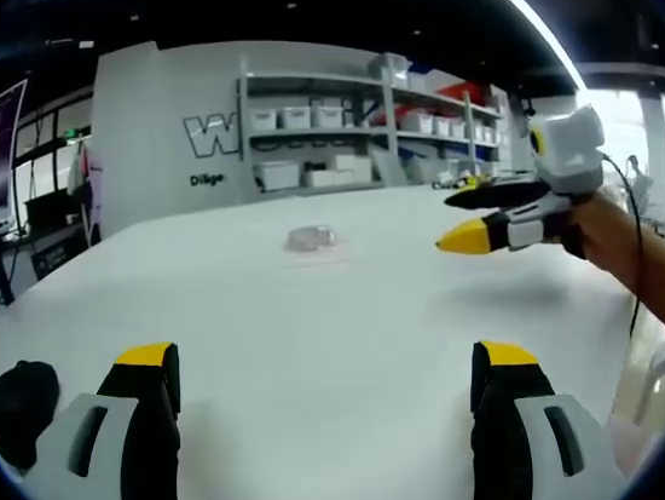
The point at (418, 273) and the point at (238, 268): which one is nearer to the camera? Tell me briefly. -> The point at (418, 273), I think.
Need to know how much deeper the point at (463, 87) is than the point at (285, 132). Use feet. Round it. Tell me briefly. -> Estimated 5 feet.
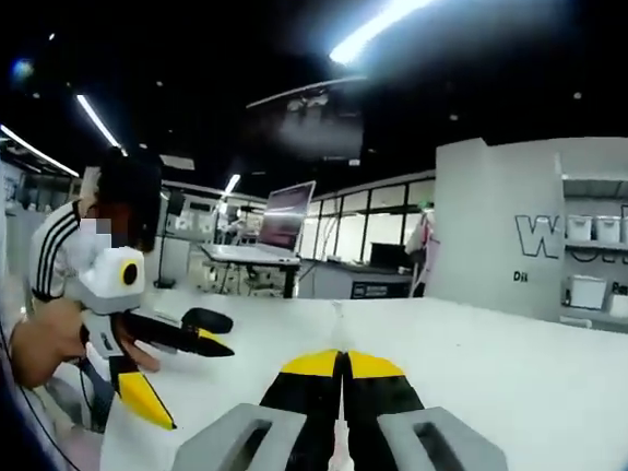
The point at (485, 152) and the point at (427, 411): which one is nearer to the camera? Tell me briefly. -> The point at (427, 411), I think.
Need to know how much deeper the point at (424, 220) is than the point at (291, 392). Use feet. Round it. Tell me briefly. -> Estimated 8 feet.
